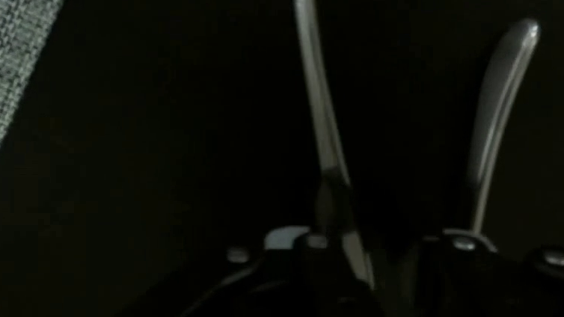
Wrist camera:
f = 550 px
Question: How far away does point (549, 77) sit from the point where this was shot? Round it.
Answer: Maybe 7 inches.

Question: Tell me the distance from the viewpoint to point (321, 172). Round it.
Answer: Looks like 7 inches.

Question: Camera distance of point (55, 54)? Round it.
Answer: 6 inches or so.

Question: Any idea how far point (321, 172) is from point (549, 77)? Round it.
Answer: I'd say 3 inches.

Question: How far away does point (524, 71) sit from the point where this was shot? Round it.
Answer: Roughly 7 inches from the viewpoint.

Question: Between point (399, 55) and point (55, 54), how far is it? Round it.
Answer: That's roughly 4 inches.

Question: What distance separates point (188, 37) from the camera? Round it.
Answer: 6 inches from the camera.

